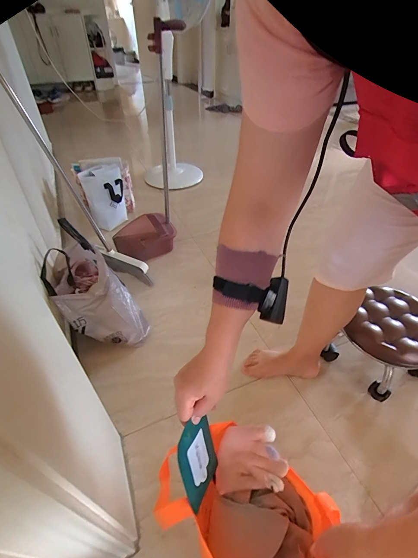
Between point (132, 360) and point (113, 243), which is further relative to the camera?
point (113, 243)

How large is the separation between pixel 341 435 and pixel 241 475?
408 millimetres

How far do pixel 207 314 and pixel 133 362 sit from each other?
29.2cm

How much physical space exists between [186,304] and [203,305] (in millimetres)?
72

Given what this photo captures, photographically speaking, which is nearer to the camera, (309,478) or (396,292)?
(309,478)

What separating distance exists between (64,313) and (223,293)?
2.020 feet

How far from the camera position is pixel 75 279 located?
3.008 ft

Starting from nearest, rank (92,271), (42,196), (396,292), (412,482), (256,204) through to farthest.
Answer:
(256,204) < (412,482) < (396,292) < (92,271) < (42,196)

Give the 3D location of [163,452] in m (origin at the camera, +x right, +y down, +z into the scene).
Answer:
(-0.116, 0.440, 0.740)

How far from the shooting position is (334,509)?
40.7cm

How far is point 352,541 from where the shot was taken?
307mm

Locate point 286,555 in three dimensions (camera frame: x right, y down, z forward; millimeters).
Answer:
(114, 407, 431)

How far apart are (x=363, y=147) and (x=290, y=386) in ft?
2.40

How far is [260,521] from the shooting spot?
45.0 cm

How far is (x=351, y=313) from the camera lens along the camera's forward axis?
2.309 ft

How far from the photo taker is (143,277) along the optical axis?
1.11m

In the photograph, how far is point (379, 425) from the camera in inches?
30.69

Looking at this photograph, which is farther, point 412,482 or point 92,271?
point 92,271

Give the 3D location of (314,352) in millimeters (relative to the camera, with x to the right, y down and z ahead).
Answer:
(298, 206, 823)

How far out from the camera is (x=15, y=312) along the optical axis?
796 mm

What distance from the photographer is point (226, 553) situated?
0.42 metres

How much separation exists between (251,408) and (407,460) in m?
0.38

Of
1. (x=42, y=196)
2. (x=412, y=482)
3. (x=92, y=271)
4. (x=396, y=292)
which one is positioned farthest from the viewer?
(x=42, y=196)
